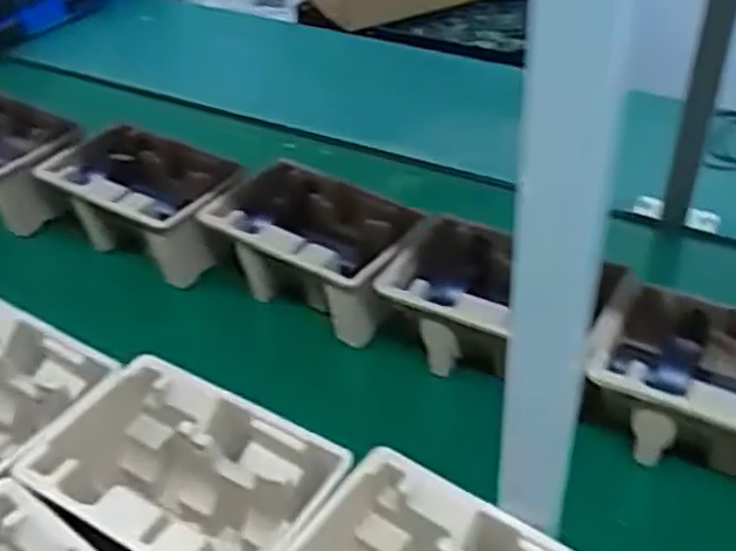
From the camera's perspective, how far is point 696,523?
664 millimetres

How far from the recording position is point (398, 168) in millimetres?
1135

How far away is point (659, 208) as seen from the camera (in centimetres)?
98.1

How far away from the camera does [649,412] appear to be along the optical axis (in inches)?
25.68

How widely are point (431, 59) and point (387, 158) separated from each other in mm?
335

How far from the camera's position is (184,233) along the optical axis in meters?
0.891

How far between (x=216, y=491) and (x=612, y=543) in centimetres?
34.2

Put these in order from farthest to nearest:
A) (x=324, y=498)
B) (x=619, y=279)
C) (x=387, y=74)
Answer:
(x=387, y=74), (x=619, y=279), (x=324, y=498)

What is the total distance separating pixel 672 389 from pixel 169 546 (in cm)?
41.7

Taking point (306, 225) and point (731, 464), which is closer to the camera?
point (731, 464)

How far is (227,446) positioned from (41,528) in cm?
15.0

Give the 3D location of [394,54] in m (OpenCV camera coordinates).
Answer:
(0.051, -0.410, 1.432)

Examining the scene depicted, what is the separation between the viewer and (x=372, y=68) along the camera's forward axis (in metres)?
1.436

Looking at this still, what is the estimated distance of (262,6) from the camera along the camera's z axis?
248.8cm

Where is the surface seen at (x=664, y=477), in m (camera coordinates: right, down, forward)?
(0.272, 0.186, 0.692)

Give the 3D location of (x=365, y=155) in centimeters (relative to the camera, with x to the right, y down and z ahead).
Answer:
(-0.3, -17.9, 115.3)

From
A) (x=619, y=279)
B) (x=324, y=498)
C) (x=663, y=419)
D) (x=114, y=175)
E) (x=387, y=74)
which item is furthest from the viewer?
(x=387, y=74)

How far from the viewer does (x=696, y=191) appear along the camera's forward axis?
3.189 ft

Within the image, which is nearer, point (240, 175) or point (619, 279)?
point (619, 279)

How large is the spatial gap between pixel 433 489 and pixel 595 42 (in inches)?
15.87

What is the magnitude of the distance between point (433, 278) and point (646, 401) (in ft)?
0.772

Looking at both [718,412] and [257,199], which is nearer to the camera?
[718,412]

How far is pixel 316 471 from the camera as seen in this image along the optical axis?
24.14 inches
